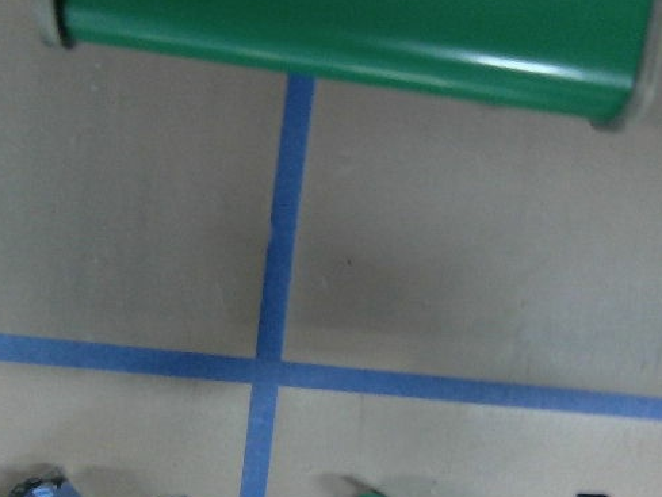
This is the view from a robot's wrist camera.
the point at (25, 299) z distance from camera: 22.4 centimeters
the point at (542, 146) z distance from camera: 24.0 centimeters
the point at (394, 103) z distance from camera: 23.1 centimeters
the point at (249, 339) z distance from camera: 23.4 centimeters
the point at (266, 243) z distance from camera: 23.1 centimeters
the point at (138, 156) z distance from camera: 22.4 centimeters
